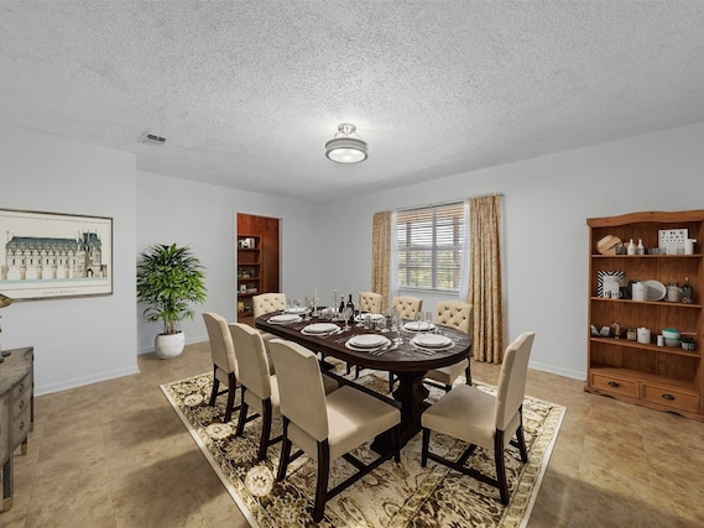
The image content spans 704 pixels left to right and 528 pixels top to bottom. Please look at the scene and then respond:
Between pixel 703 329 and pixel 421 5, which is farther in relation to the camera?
pixel 703 329

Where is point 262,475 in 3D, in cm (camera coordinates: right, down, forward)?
(-58, 138, 197)

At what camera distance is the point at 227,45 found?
1.85m

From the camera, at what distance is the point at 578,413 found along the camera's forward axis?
273cm

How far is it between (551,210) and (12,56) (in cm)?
502

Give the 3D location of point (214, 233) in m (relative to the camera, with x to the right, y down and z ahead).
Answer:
(-2.42, -0.55, 5.37)

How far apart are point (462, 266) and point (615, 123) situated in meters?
2.34

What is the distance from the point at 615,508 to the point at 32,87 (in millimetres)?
4833

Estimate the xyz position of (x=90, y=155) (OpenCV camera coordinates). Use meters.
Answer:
(-2.89, -1.21, 3.40)

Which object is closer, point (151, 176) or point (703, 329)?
point (703, 329)

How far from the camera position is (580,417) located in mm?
2665

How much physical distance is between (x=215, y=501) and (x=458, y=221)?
4.26 meters

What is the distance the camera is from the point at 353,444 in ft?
5.70

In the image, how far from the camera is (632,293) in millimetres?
3010

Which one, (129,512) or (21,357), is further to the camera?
(21,357)

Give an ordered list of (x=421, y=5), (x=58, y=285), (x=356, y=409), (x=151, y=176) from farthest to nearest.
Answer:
(x=151, y=176) → (x=58, y=285) → (x=356, y=409) → (x=421, y=5)

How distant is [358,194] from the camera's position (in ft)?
19.7

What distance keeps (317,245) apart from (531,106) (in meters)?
5.10

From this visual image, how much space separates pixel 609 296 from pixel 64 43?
16.1 ft

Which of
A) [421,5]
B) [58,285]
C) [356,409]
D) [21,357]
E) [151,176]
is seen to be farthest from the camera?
[151,176]

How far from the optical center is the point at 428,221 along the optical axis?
16.4 ft

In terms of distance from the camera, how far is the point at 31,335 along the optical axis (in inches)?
123

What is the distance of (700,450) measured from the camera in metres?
2.17
